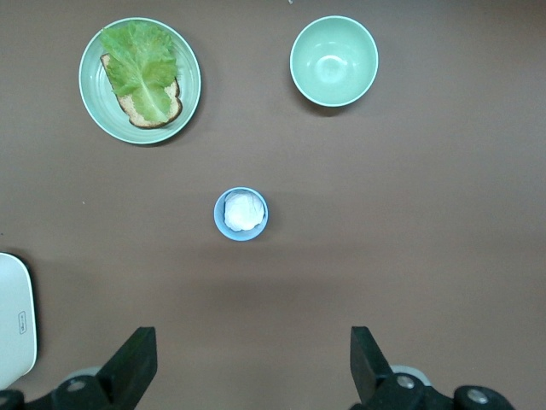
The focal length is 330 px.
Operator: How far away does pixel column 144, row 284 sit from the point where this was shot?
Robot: 60.1 cm
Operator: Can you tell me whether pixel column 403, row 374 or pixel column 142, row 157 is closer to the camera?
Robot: pixel column 403, row 374
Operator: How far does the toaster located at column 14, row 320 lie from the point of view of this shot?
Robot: 55.0 cm
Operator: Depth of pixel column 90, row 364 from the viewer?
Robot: 62.0 cm
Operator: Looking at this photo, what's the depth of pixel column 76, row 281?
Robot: 60.1 cm
